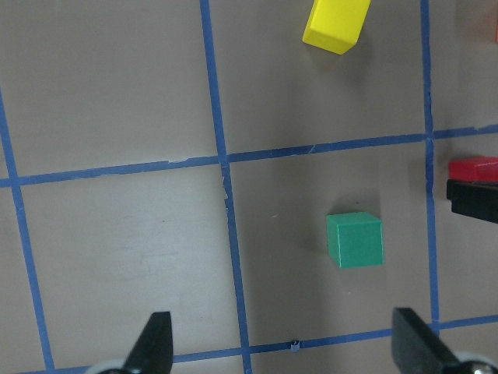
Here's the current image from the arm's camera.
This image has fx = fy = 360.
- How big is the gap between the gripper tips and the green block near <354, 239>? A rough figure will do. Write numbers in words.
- twenty-four centimetres
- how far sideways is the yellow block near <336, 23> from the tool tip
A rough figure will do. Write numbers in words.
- right: seven centimetres
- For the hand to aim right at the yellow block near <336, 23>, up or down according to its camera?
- up
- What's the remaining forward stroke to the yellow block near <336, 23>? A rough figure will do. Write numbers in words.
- twenty-two centimetres
